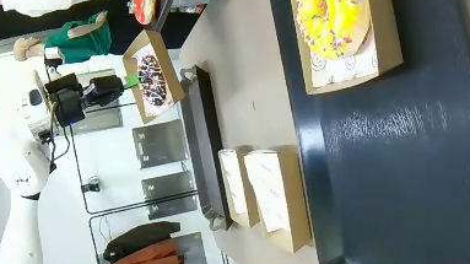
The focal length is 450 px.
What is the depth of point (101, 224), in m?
4.323
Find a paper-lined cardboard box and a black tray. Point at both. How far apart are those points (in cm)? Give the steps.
Paper-lined cardboard box: at (266, 181), depth ~ 69.2 cm
Black tray: at (400, 181), depth ~ 38.4 cm
Offset in the image plane ~ 10.8 cm
Depth offset = 69.2 - 38.4 = 30.8 cm
Total distance = sqrt(offset in the image plane**2 + depth offset**2) = sqrt(10.8**2 + 30.8**2) = 32.6 cm
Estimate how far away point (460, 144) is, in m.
0.301
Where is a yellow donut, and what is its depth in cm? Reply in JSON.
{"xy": [333, 15], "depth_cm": 36.2}
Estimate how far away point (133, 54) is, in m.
0.767
